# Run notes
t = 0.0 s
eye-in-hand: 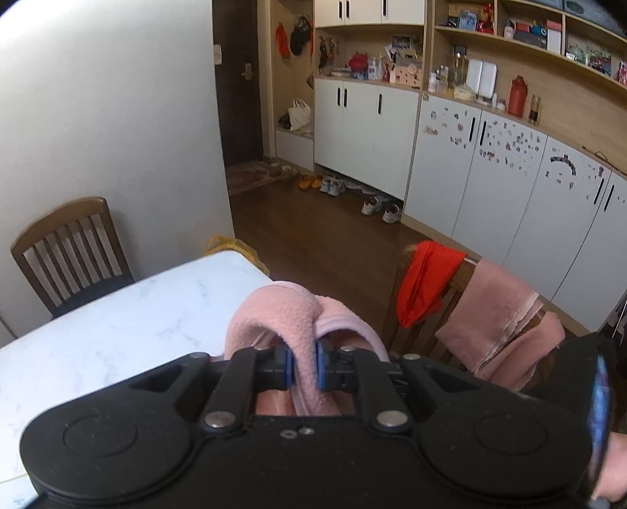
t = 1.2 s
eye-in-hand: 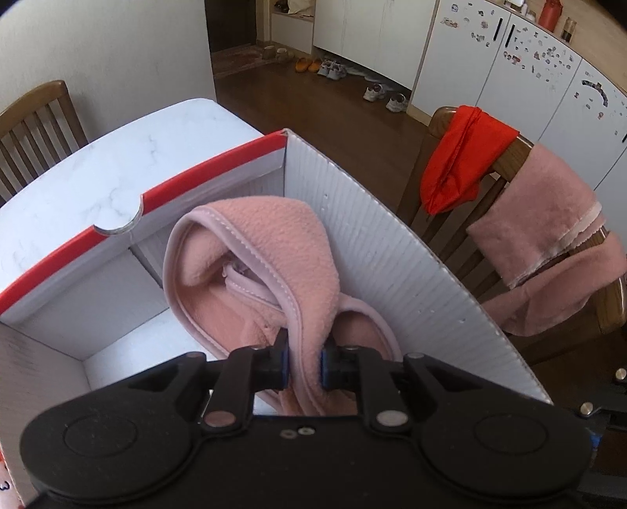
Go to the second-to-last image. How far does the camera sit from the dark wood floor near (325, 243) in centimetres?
~182.8 centimetres

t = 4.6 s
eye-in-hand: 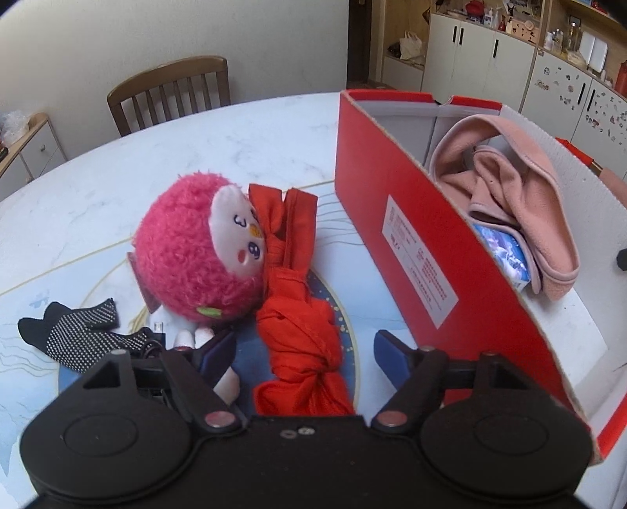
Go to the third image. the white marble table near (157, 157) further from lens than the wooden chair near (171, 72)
No

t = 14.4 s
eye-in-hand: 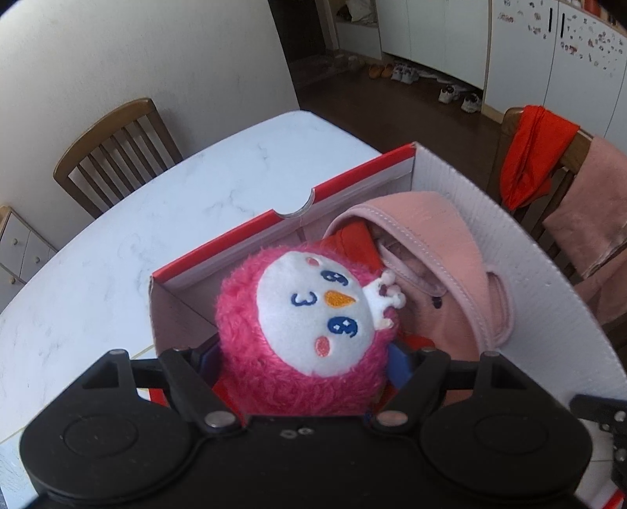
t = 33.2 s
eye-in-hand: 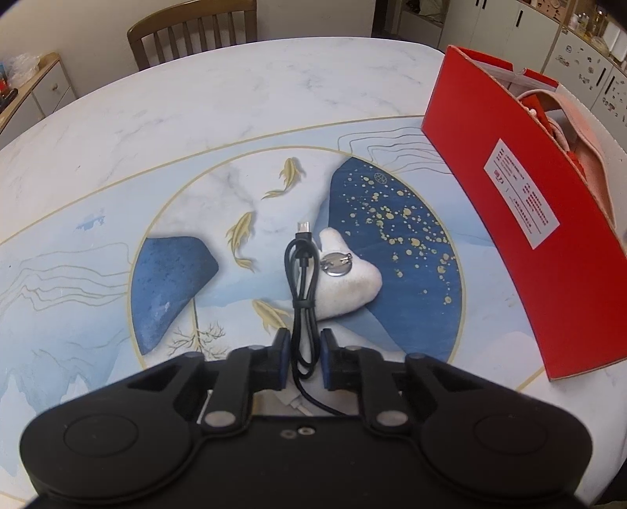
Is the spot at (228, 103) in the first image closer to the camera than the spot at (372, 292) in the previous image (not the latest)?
No

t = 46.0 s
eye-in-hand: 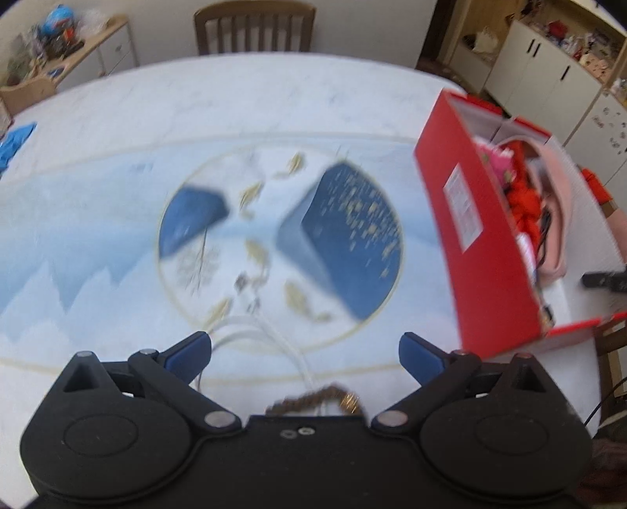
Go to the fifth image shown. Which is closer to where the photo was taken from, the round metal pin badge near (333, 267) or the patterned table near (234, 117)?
The round metal pin badge

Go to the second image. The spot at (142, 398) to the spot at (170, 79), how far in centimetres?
~113.0 centimetres

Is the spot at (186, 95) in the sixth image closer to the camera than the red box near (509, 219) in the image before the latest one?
No

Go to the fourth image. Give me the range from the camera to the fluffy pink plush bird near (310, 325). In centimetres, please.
~10.9 centimetres

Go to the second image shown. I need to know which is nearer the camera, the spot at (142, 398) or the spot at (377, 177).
The spot at (142, 398)

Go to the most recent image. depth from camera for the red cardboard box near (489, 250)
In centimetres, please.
~19.3 centimetres

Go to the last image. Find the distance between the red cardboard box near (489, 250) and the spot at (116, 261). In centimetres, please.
~32.3 centimetres

